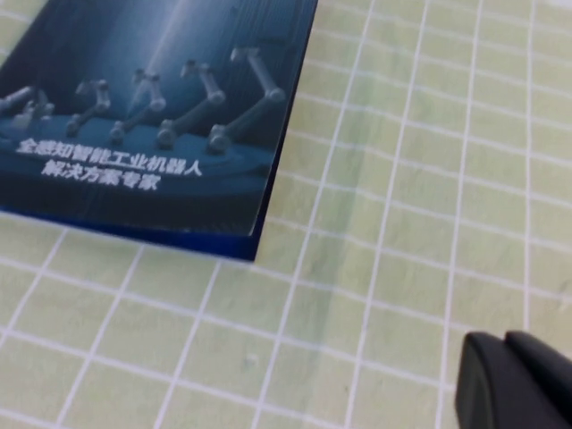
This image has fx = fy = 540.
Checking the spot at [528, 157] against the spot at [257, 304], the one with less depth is the spot at [257, 304].
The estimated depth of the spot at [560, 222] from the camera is 38.0 cm.
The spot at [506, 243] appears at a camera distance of 36.4 cm.
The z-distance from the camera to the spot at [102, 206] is 33.0 cm.
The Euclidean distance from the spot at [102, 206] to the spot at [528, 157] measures 30.6 cm.
